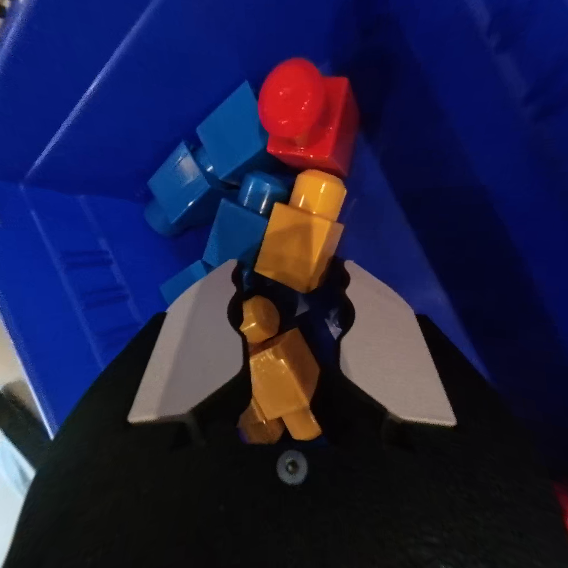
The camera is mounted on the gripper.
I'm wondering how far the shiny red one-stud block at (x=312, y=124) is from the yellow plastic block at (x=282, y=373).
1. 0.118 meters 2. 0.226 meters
1
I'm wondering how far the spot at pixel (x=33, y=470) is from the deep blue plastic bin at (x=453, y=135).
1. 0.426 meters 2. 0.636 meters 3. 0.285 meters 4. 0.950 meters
1
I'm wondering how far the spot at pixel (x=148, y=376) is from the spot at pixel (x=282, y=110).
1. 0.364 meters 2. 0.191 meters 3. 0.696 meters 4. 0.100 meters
4
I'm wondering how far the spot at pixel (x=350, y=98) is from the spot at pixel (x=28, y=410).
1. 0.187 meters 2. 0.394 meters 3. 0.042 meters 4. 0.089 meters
2
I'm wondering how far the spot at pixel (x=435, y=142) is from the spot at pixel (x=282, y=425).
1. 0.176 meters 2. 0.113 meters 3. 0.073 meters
1
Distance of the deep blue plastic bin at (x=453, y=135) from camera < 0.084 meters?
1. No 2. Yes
1
